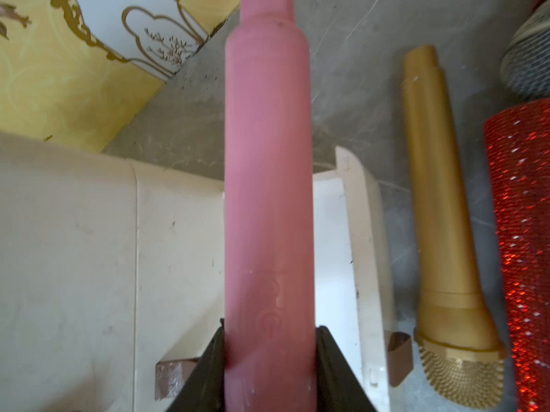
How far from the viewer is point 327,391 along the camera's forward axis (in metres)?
0.07

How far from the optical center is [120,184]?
0.13 m

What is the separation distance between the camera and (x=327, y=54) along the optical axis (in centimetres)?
24.8

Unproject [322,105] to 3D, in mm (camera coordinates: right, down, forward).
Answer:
(49, -99, 246)

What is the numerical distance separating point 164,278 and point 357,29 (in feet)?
0.89

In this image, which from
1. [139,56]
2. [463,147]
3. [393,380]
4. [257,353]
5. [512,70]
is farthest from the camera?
[139,56]

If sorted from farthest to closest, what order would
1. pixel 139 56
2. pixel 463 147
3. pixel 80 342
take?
1. pixel 139 56
2. pixel 463 147
3. pixel 80 342

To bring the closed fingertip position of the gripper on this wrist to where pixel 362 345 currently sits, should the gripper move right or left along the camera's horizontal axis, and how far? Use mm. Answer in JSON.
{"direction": "right", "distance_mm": 52}

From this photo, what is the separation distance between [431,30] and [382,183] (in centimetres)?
12.5

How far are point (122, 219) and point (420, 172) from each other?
0.670 feet

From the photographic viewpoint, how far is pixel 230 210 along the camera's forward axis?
0.08m

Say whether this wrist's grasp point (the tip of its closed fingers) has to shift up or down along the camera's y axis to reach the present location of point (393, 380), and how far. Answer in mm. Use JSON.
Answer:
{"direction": "down", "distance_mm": 40}

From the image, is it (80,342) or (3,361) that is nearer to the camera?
(3,361)

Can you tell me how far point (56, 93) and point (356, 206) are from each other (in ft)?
1.70

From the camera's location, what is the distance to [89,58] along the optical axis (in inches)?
13.80

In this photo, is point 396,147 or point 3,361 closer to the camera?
point 3,361

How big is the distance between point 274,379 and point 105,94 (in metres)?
0.52

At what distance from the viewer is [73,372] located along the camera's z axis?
0.11 m

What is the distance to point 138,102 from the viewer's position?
0.44m

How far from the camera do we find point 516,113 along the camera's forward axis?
0.494 feet

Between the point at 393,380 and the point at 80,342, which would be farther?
the point at 393,380

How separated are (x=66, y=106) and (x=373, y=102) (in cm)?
51.2

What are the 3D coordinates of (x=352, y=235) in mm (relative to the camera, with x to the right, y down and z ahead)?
(48, 17, 148)

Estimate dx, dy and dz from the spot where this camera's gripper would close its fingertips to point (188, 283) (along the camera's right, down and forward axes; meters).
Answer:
(-0.058, 0.000, 0.066)

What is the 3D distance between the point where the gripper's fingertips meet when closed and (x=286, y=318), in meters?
0.03

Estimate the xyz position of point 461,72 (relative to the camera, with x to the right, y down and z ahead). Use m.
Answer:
(0.146, -0.099, 0.189)

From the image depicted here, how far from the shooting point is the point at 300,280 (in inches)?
2.91
